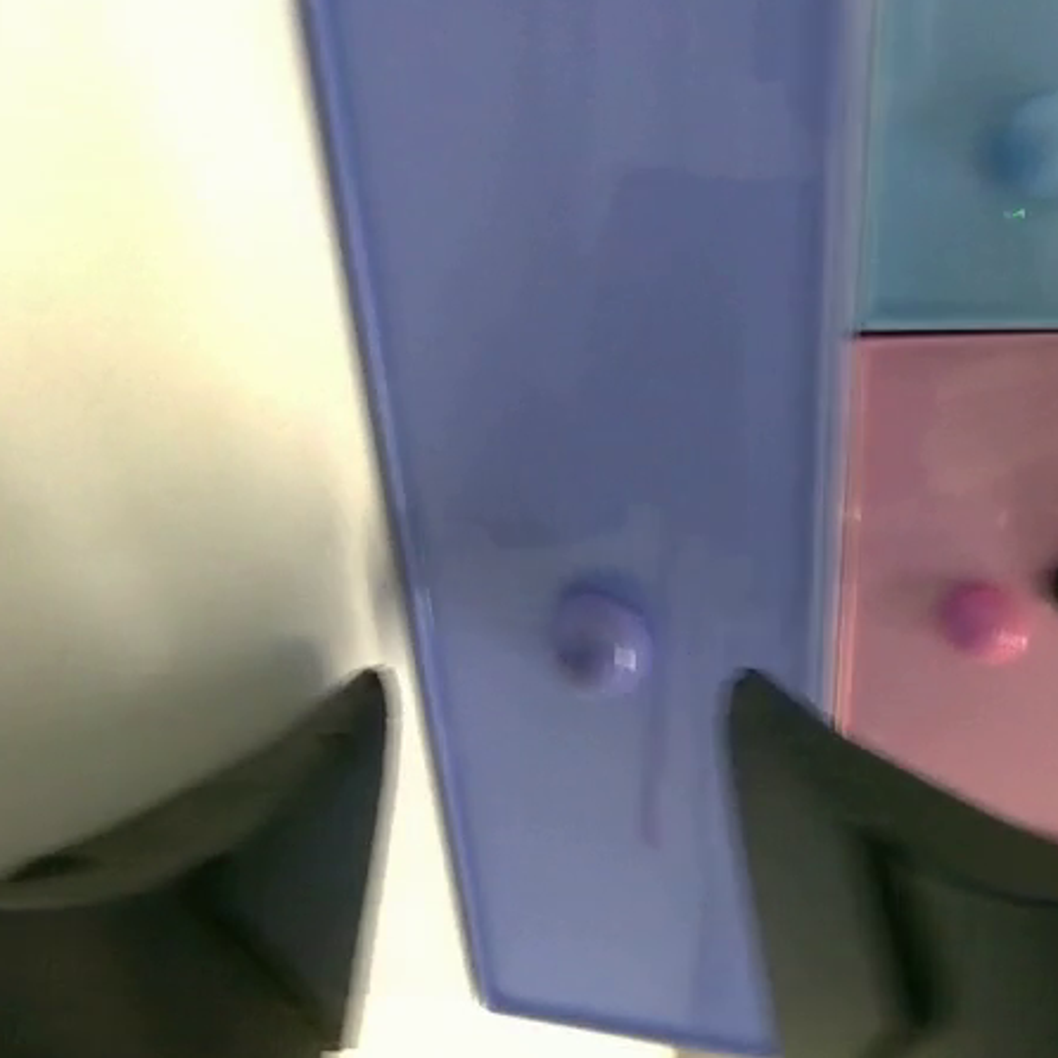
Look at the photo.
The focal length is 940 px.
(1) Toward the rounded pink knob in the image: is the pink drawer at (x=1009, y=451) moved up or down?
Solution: down
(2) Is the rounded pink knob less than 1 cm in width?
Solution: Nope.
